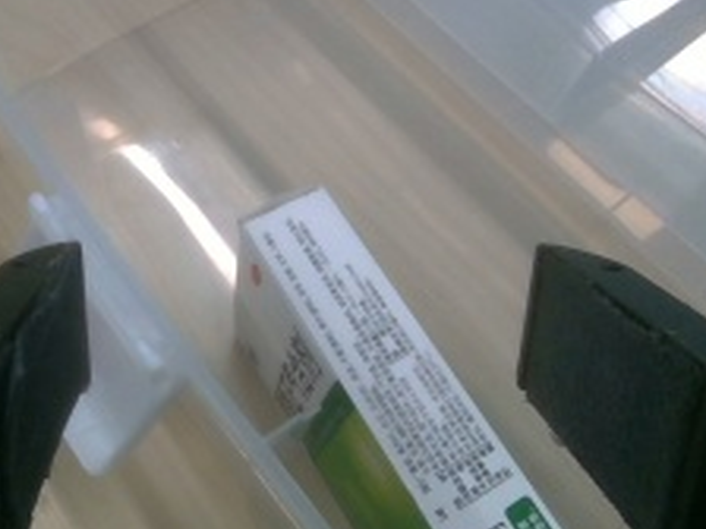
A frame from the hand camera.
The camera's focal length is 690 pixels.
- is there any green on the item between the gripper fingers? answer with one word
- yes
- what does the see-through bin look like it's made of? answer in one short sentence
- it looks like it's made of clear plastic.
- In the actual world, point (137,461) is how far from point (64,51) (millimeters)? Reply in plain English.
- It comes to 206 mm.
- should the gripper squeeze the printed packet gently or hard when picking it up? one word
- gently
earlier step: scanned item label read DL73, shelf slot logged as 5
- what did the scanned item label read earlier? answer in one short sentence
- the scanned item label read DL73.
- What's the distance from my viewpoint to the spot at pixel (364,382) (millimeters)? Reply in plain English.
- About 177 mm from the camera.
